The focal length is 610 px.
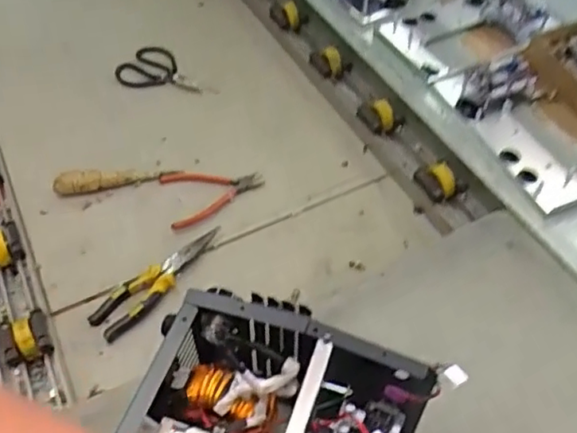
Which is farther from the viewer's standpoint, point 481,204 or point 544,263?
point 481,204

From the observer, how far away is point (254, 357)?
546 millimetres

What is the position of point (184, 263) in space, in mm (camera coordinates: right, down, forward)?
(-136, 61, 797)

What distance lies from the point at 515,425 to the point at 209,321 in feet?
1.08

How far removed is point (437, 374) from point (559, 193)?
0.39m

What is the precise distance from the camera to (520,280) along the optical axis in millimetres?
692

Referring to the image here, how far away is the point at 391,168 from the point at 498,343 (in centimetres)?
33.0

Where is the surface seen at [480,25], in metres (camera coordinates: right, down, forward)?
(0.320, -0.319, 1.034)

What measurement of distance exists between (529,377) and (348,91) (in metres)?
0.54

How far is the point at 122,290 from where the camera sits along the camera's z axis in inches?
30.50

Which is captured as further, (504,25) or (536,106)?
(504,25)

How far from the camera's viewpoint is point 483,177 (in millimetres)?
809

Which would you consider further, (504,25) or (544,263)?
(504,25)

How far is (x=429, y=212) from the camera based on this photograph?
2.762ft

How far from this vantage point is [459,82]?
916 mm

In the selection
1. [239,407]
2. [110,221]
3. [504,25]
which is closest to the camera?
[239,407]

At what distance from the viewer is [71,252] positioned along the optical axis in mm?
815

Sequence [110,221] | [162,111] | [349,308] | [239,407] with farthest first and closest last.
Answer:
[162,111] > [110,221] > [349,308] > [239,407]

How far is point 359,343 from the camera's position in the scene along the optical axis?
0.49 metres

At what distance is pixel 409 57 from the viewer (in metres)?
0.97

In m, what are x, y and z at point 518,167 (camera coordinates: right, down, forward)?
(0.298, -0.063, 0.803)

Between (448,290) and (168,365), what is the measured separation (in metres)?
0.35

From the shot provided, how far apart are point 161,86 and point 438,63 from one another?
470 millimetres
